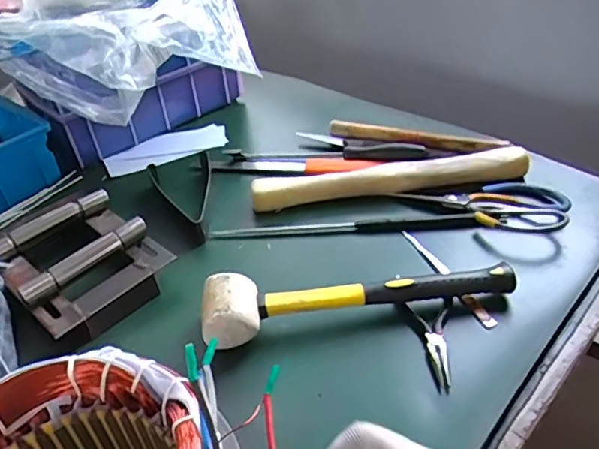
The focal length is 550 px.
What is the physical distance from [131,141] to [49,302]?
0.326 m

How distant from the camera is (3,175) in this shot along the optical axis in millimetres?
685

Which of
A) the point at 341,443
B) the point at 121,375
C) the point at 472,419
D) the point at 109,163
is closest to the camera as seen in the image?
the point at 341,443

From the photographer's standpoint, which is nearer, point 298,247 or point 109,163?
point 298,247

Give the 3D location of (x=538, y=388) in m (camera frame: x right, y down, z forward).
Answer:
(0.196, 0.134, 0.452)

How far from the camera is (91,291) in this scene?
1.750 ft

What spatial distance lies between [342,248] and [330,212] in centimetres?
5.8

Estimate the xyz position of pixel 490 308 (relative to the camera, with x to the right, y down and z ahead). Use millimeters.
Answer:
(180, 80, 521)

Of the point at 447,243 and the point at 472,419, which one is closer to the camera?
the point at 472,419

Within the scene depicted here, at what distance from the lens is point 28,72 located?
2.108 feet

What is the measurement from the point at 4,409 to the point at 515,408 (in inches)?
14.32

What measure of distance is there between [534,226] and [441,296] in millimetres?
175

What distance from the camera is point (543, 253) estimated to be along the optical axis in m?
0.590

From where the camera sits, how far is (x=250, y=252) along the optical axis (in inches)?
24.22

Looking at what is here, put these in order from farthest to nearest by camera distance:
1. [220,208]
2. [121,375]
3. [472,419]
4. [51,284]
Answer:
1. [220,208]
2. [51,284]
3. [472,419]
4. [121,375]

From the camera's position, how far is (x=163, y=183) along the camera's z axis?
0.721 m

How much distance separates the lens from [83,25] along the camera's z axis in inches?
23.17

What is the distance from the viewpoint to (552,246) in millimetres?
594

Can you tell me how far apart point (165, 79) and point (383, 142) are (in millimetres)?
317

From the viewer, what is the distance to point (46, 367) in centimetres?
27.9

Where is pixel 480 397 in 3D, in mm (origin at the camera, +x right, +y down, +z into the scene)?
(146, 140, 446)

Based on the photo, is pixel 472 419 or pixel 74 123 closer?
pixel 472 419

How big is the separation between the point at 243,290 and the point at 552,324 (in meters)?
0.278
